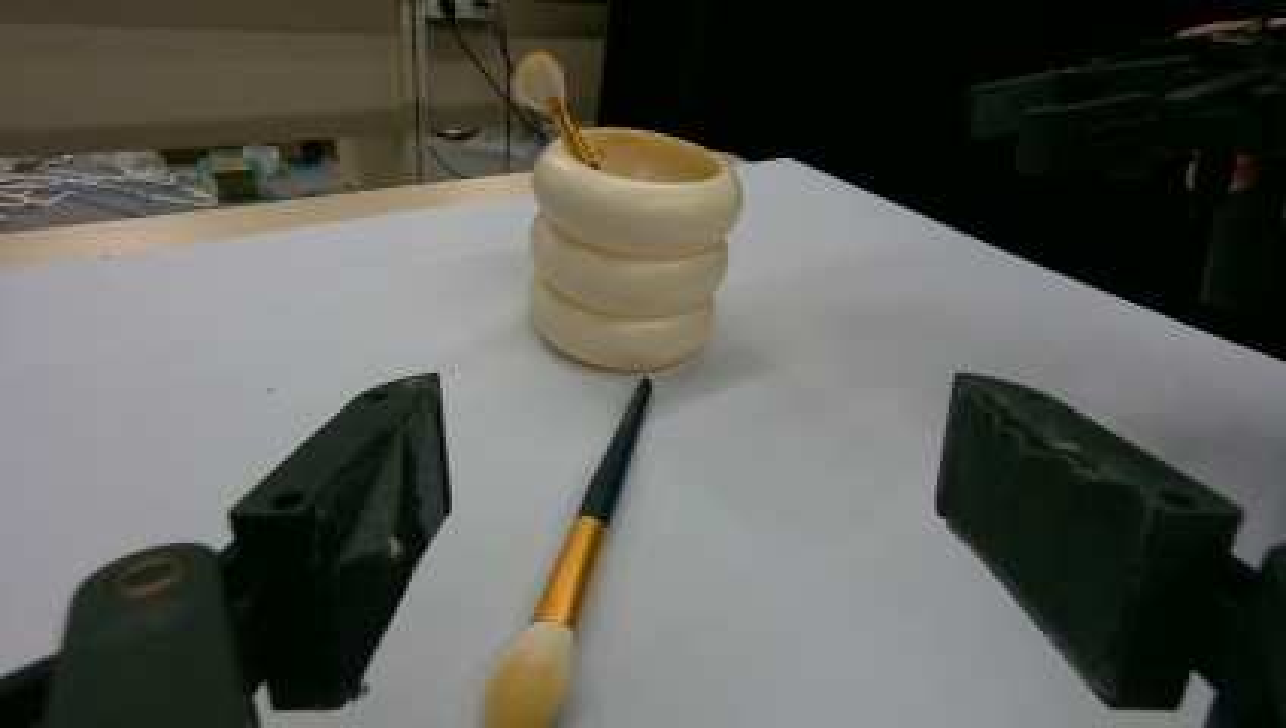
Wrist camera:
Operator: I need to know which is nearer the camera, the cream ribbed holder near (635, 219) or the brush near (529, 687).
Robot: the brush
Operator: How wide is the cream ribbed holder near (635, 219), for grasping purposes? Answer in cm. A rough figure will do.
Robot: ~9 cm
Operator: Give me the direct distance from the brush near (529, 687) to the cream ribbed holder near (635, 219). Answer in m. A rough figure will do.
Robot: ~0.19 m
